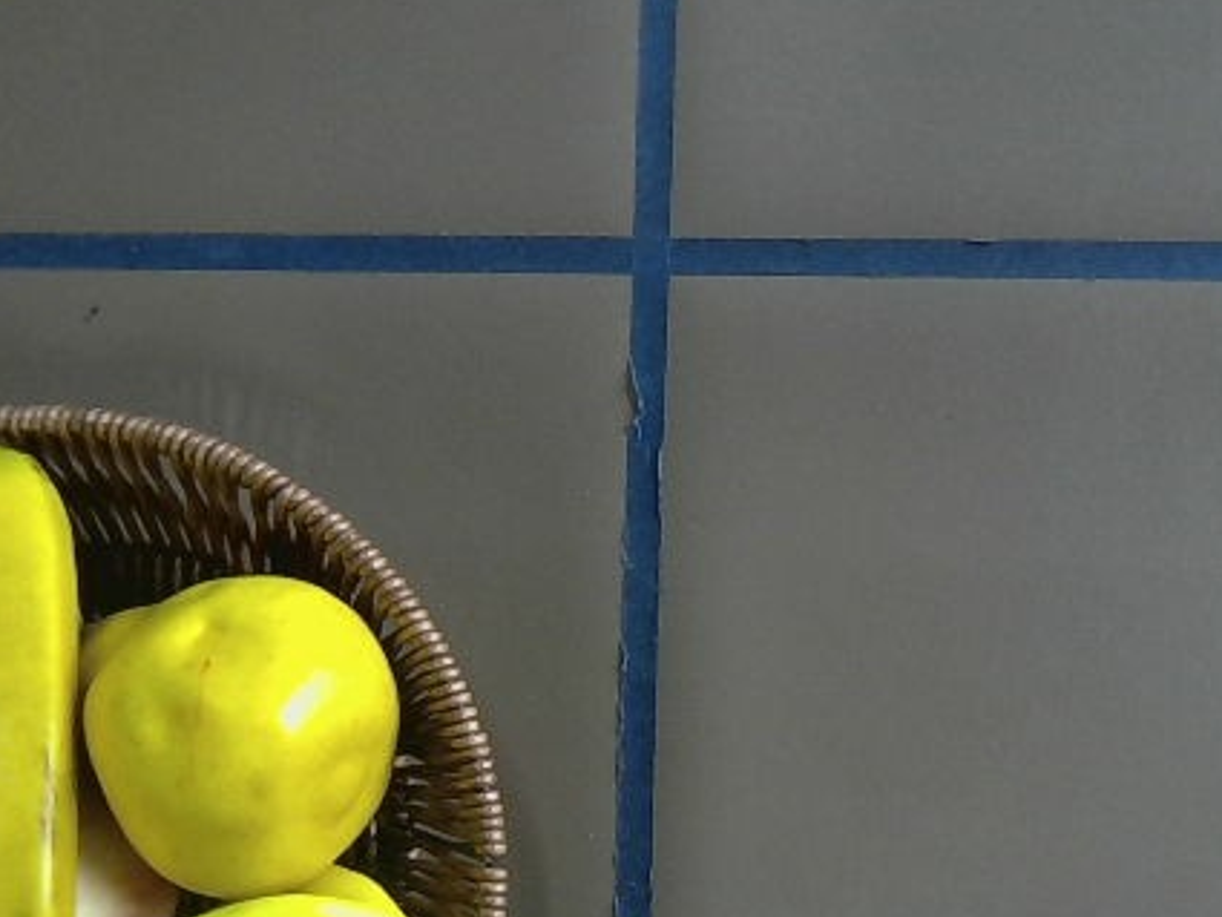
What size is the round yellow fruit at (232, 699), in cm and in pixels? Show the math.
Actual span ≈ 7.3 cm
Edges: (184, 590), (313, 879)
Span in pixels = √((313 − 184)² + (879 − 590)²) = 316 px
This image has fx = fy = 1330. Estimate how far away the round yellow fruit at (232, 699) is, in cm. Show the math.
Distance = focal length × actual span / span in pixels = 1330 × 7.3 / 316 = 30.7 cm
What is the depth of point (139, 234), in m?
0.37
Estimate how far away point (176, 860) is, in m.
0.30
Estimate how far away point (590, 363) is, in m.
0.36
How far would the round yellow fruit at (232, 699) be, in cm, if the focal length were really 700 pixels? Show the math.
Distance = focal length × actual span / span in pixels = 700 × 7.3 / 316 = 16.2 cm
